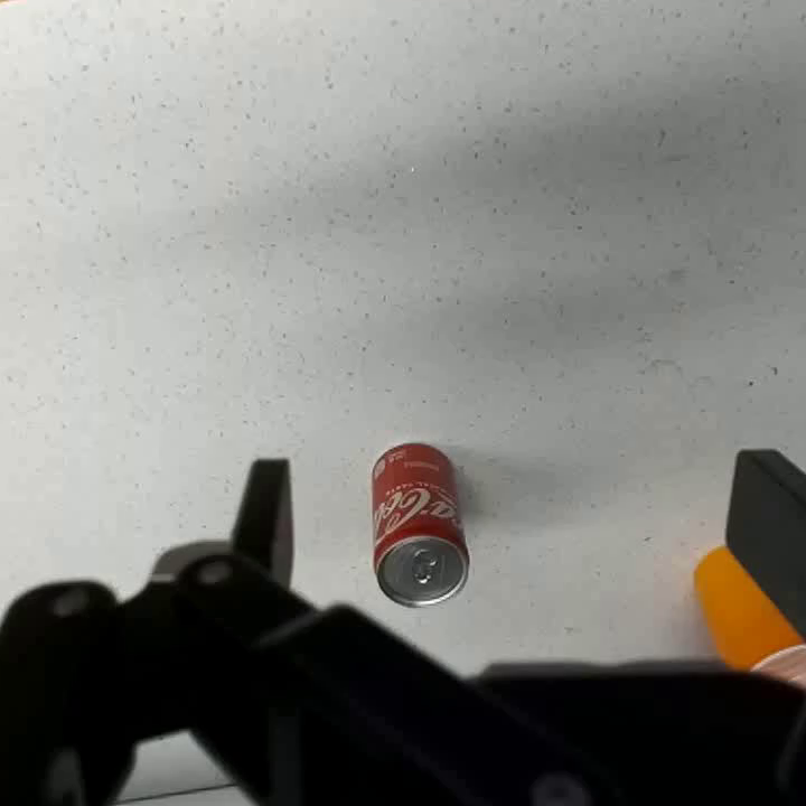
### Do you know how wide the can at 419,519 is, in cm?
5.2 centimetres

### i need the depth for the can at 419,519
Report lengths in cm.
47.8 centimetres

